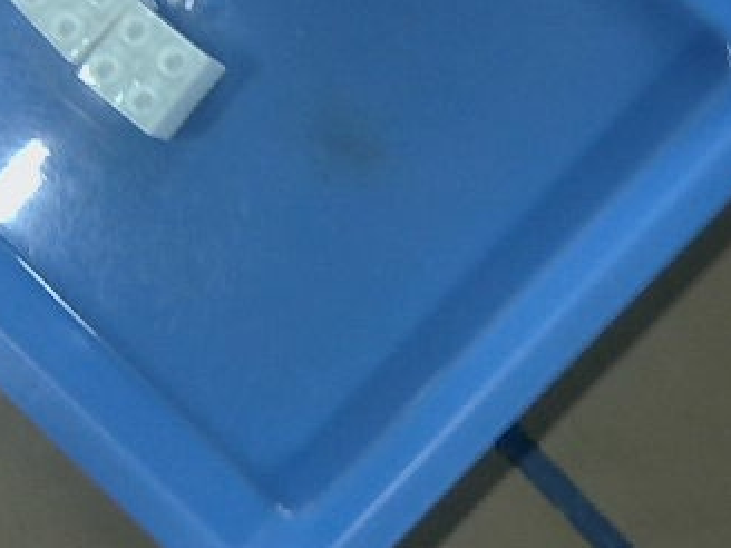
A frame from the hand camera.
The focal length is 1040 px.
depth at the spot at (85, 290) (cm): 36.5
true distance the spot at (317, 159) to the spot at (5, 148) (cm): 10.9
straight-line distance the spot at (54, 395) to the spot at (52, 23) (cm): 12.0
distance from the spot at (484, 257) to the spot at (85, 290) (cm): 13.8
the spot at (54, 395) z-depth (cm): 34.0
camera range to the spot at (317, 159) (cm): 35.1
